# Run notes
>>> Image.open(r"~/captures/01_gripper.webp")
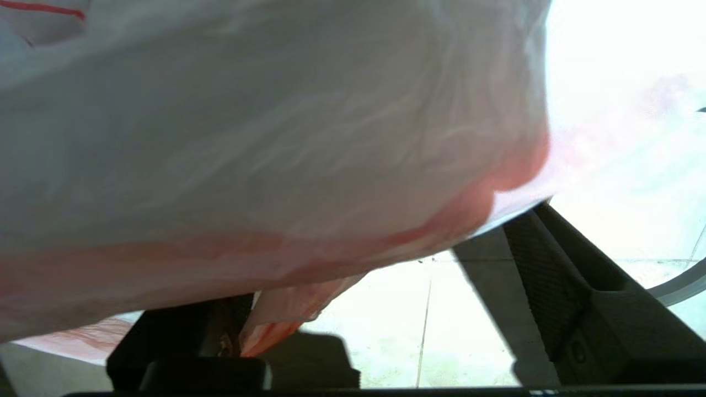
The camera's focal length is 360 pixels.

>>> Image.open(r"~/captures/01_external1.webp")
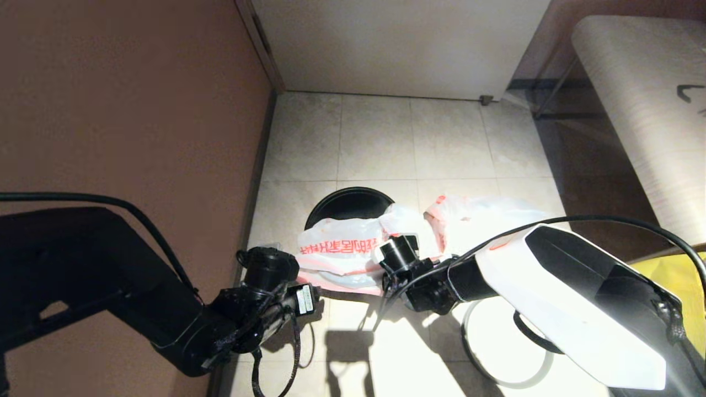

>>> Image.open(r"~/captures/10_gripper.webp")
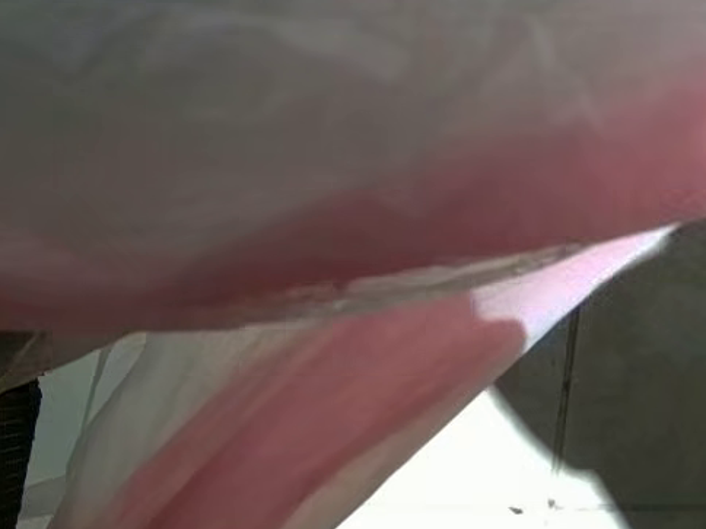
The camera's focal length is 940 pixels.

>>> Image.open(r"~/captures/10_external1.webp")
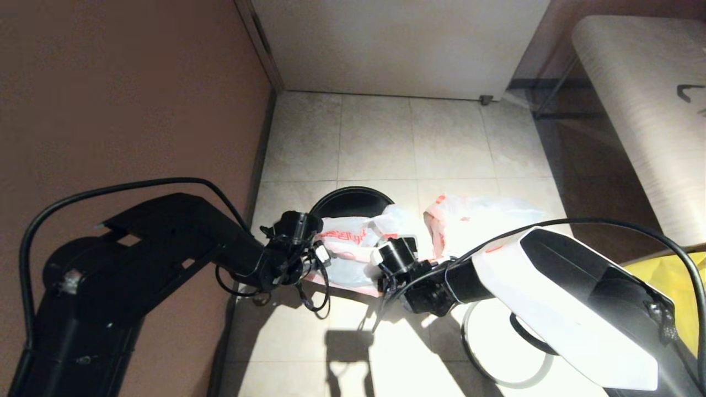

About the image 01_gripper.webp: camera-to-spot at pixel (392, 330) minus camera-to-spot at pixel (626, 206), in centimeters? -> ~7.5cm
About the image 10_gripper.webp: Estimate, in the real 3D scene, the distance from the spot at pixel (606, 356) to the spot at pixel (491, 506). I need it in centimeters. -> ~8.2cm
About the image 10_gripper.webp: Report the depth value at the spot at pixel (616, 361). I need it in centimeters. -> ~37.6cm
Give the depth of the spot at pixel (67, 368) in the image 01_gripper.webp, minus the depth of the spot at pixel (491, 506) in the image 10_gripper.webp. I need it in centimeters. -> 8.0cm
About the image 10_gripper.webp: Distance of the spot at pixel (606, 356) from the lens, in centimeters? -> ~37.4cm
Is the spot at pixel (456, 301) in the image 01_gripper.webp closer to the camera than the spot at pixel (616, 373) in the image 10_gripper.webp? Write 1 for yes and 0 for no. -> 0
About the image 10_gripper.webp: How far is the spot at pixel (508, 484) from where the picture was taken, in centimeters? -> ~39.4cm
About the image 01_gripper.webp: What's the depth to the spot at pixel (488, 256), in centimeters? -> ~40.8cm
